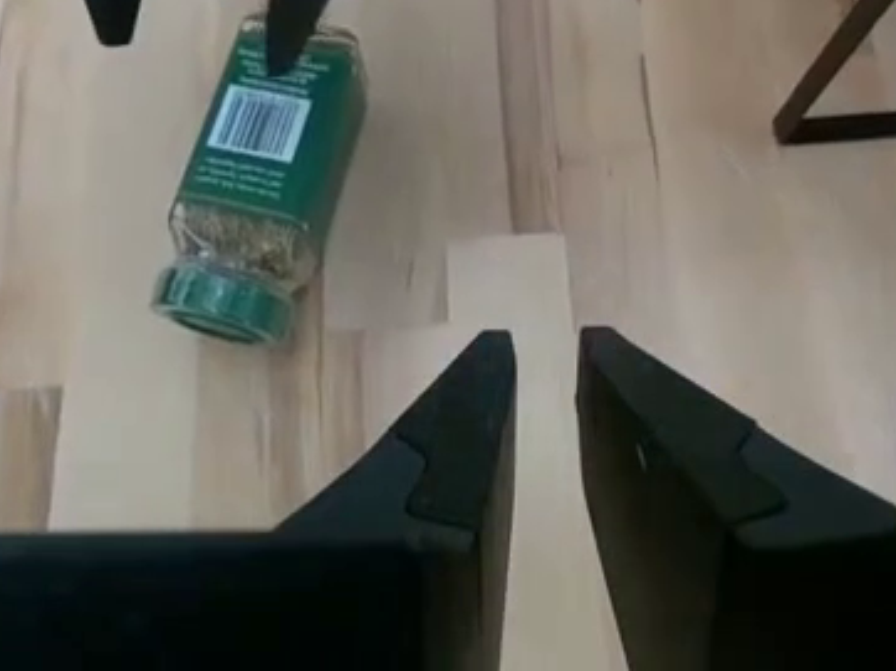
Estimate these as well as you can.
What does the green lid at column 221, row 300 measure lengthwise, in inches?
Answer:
about 1.7 in
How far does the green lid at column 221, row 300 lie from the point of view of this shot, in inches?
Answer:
about 9.8 in
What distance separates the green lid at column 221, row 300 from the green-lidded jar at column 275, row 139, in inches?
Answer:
about 2.1 in
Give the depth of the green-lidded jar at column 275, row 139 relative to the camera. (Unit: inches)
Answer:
about 10.2 in
